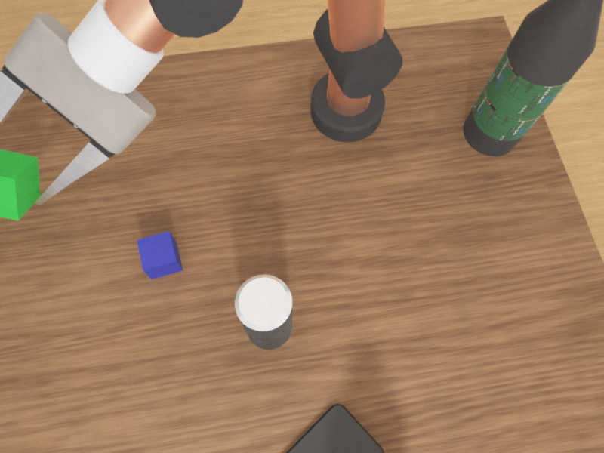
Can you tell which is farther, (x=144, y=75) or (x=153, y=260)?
(x=153, y=260)

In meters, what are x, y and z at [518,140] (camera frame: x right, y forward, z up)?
(0.280, 0.640, 0.111)

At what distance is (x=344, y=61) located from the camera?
1.758 ft

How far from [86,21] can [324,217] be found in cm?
33.9

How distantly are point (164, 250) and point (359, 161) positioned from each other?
10.90 inches

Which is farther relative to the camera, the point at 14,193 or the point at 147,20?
the point at 14,193

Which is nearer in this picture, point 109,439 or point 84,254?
point 109,439

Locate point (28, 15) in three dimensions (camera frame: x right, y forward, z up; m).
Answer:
(-0.956, 1.725, 0.737)

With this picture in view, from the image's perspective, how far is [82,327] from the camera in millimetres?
572

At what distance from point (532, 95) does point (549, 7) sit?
94 millimetres

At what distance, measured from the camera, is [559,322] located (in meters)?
0.586

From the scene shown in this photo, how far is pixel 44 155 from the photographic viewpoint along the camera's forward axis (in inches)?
25.70

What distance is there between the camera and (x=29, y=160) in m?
0.527

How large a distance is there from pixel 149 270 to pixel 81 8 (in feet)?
5.100

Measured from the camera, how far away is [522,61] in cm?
51.8

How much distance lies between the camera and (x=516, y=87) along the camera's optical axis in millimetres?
545

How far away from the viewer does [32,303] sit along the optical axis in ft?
1.907
